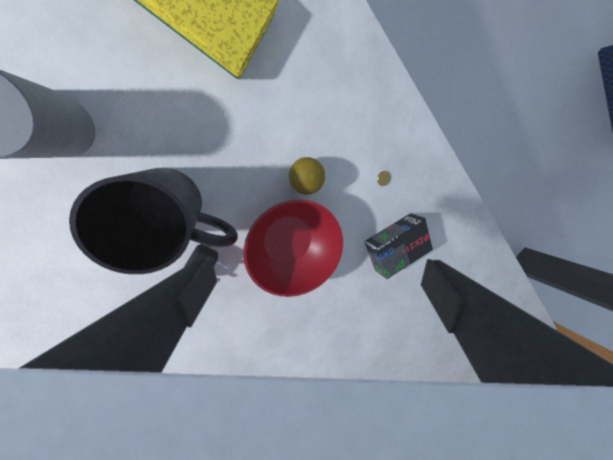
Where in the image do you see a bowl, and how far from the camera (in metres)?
(293, 247), 0.296 metres

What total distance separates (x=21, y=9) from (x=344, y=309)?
0.42m

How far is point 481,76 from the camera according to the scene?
1.17 metres

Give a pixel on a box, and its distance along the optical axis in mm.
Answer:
(398, 245), 316 mm

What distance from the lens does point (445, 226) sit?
1.228 feet

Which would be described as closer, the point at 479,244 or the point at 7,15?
the point at 7,15

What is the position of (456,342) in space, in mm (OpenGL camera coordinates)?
(296, -222, -474)

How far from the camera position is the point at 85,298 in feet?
0.80

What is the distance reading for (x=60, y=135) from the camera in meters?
0.17

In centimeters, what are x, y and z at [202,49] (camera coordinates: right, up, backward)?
(-8.9, 15.5, -20.7)

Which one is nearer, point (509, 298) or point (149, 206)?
point (149, 206)

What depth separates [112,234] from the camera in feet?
0.59

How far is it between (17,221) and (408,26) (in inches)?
51.98

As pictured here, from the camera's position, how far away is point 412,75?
1.05 m

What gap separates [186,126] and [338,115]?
16.0cm

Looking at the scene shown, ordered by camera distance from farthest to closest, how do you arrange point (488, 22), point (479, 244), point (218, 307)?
point (488, 22)
point (479, 244)
point (218, 307)

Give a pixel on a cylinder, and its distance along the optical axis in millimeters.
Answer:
[40,122], 145 millimeters

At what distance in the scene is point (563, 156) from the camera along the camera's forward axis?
60.38 inches

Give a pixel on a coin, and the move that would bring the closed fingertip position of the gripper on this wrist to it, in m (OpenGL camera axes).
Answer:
(383,178), offset (0.095, 0.086, -0.199)

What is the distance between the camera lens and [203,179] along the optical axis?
24.6 centimetres

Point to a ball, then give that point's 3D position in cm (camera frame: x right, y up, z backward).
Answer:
(306,175), at (0.0, 5.4, -24.0)

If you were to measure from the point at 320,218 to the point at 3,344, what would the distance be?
0.34 metres

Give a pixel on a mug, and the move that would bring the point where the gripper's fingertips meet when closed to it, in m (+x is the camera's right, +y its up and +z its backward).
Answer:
(143, 220), offset (-0.165, 0.028, -0.123)
